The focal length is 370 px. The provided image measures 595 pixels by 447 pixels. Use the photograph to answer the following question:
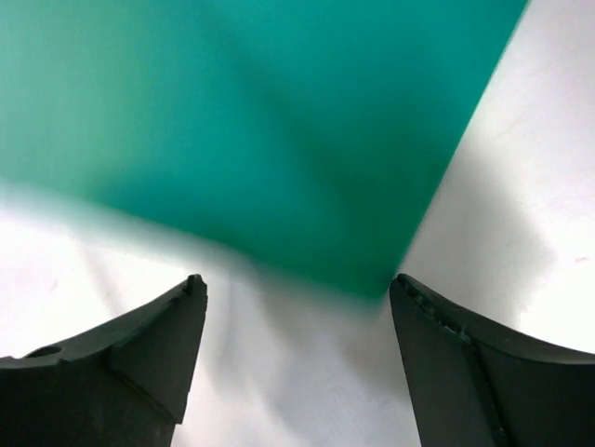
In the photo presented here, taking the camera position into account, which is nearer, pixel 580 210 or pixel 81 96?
pixel 580 210

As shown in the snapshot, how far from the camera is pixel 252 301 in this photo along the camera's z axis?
17.6cm

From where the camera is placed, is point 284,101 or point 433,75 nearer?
point 433,75

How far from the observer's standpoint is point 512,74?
0.458 feet

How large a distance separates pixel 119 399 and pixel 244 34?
0.165m

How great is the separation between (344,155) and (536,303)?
3.71 inches

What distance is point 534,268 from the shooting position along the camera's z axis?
5.26 inches

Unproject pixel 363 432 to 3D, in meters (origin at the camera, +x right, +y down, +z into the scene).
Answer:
(0.026, 0.087, 0.153)

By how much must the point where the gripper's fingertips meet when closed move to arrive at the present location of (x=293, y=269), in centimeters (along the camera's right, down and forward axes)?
(-0.2, -0.3, 1.9)

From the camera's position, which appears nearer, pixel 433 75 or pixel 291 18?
pixel 433 75

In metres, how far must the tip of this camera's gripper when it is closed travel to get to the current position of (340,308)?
0.025

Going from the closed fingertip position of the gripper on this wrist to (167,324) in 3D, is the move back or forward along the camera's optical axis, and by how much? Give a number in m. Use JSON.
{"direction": "back", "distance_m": 0.043}

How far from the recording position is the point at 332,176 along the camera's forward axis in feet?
0.535

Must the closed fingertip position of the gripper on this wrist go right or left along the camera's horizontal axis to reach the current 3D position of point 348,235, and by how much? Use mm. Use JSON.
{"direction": "right", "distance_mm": 22}

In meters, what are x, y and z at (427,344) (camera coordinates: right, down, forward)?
(0.036, 0.034, 0.106)

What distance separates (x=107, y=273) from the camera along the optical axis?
0.212 m

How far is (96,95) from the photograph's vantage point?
0.213m

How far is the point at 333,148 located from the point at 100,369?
12.4cm

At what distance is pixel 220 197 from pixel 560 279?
0.147 metres

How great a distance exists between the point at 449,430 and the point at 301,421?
0.290 ft

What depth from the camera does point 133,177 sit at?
20.3 cm

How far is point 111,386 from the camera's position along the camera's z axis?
7.4 cm

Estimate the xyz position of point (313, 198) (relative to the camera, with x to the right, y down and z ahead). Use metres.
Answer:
(0.005, -0.012, 0.166)

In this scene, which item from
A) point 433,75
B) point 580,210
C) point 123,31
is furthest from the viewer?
point 123,31

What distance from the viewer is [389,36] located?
0.155 metres

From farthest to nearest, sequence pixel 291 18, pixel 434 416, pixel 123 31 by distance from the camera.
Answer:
1. pixel 123 31
2. pixel 291 18
3. pixel 434 416

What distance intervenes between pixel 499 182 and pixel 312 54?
98mm
